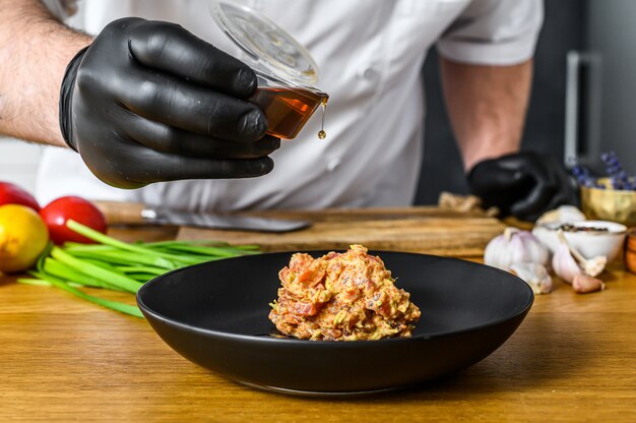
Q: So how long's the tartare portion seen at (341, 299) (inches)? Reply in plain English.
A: I'd say 3.5 inches.
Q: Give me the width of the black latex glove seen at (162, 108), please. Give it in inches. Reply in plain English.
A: 4.1 inches
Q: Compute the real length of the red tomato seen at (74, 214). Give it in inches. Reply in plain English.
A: 2.1 inches end to end.
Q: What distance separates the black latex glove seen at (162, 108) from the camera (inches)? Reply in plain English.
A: 30.4 inches from the camera.
